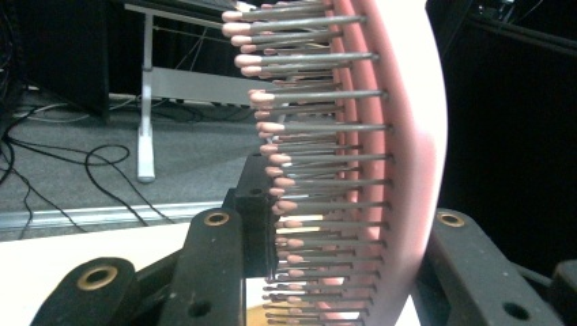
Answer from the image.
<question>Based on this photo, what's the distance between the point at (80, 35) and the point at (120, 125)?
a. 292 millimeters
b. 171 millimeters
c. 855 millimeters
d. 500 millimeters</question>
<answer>d</answer>
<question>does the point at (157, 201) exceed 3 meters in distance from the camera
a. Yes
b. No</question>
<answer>b</answer>
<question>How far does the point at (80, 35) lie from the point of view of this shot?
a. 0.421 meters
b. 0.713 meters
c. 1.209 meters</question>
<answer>c</answer>
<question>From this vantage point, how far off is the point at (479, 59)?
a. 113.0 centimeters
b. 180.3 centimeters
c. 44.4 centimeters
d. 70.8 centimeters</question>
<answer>a</answer>
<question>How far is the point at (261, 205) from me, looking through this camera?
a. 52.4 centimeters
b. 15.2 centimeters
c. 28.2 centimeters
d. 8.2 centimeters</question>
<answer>d</answer>
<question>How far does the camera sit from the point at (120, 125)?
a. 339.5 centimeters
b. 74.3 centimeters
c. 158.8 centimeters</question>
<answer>c</answer>
